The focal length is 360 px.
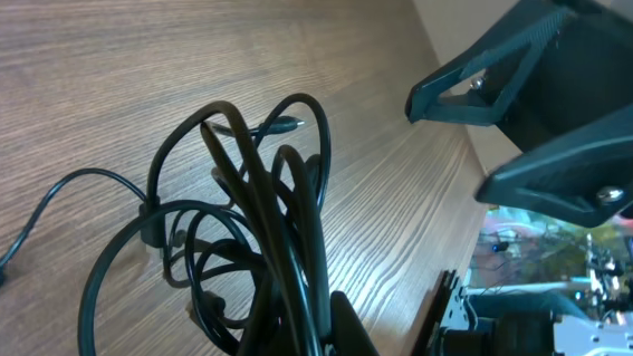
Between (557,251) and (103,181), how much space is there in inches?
100.20

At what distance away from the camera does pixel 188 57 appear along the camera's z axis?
32.8 centimetres

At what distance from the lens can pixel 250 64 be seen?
0.38 m

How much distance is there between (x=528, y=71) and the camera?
0.17 m

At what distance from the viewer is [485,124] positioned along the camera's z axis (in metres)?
0.19

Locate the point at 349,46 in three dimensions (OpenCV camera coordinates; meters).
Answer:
(0.051, -0.198, 0.544)

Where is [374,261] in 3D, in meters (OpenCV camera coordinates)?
(0.074, 0.107, 0.461)

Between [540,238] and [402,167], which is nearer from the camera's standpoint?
[402,167]

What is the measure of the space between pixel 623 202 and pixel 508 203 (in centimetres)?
5.4

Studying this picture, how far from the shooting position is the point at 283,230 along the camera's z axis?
85 millimetres

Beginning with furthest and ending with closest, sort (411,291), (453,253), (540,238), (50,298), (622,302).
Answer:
(540,238), (622,302), (453,253), (411,291), (50,298)

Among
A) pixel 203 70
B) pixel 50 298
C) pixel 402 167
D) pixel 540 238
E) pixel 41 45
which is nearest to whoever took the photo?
pixel 50 298

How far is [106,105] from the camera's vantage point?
0.27 m

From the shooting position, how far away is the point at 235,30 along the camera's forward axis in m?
0.38

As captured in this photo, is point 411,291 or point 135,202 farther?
point 411,291

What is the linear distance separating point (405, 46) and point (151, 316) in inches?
25.43

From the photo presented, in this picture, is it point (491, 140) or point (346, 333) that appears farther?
point (491, 140)

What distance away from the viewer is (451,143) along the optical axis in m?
0.76

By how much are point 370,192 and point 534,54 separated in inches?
13.39

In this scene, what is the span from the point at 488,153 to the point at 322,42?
22.16 inches

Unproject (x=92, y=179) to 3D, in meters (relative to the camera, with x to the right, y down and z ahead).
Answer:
(-0.152, 0.001, 0.247)

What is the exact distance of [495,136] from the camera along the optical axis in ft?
2.75

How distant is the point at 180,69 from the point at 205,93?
0.03 metres
